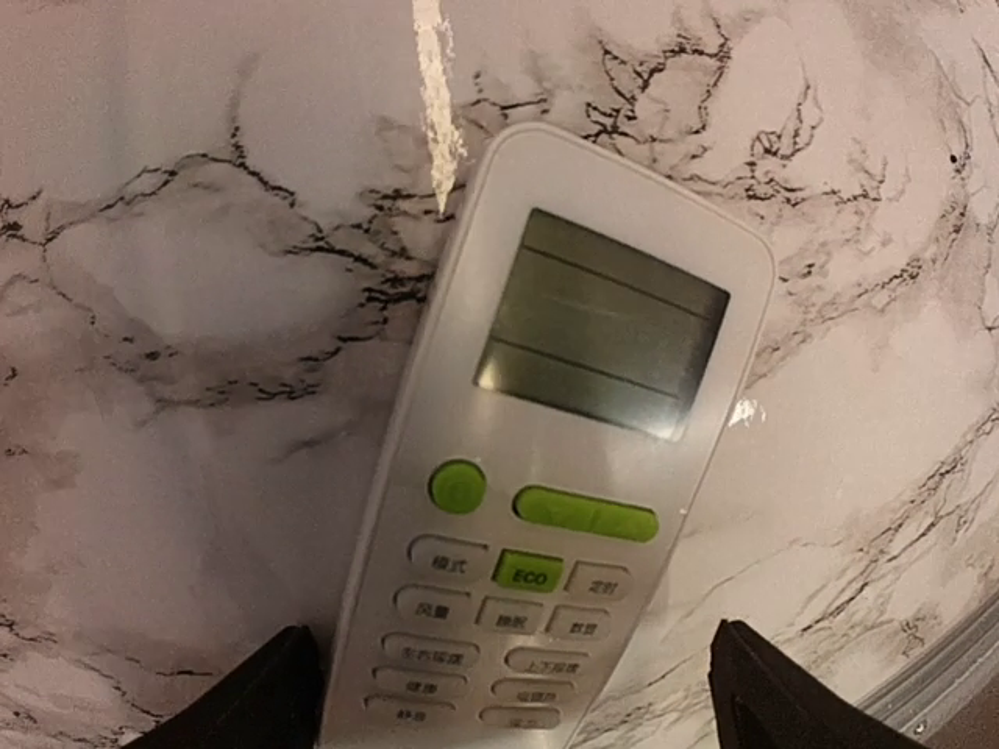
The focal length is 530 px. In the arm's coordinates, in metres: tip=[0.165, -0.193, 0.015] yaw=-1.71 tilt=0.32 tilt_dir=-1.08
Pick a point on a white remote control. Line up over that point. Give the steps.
White remote control: at (595, 315)
Going straight down, the gripper lands at: (515, 659)
Offset right in the image ≈ 0.012 m
Offset up in the image ≈ 0.065 m
Image right, in the arm's axes = (cos(yaw), sin(yaw)) = (cos(-1.71), sin(-1.71)) = (-0.139, -0.990)
Image up, in the arm's axes = (-sin(yaw), cos(yaw)) = (0.990, -0.139)
Move = offset right · image right + offset up · image up = 0.012 · (-0.139, -0.990) + 0.065 · (0.990, -0.139) = (0.063, -0.021) m
New position = tip + move = (0.165, -0.193) + (0.063, -0.021) = (0.228, -0.214) m
Distance to move = √(0.063² + (-0.021)²) = 0.066 m
Lined up before the move (within 0.02 m)? 0.066 ≥ 0.02, so no
